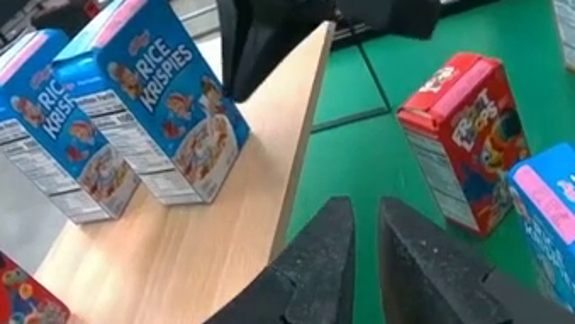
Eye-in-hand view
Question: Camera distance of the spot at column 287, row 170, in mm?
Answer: 351 millimeters

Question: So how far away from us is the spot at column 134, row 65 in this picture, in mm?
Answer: 306 millimeters

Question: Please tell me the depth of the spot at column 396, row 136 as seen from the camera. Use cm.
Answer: 55.7 centimeters

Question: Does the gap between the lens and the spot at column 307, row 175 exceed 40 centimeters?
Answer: yes

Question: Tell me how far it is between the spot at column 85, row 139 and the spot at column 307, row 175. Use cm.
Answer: 25.5 centimeters

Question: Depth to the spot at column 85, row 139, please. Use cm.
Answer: 38.7 centimeters

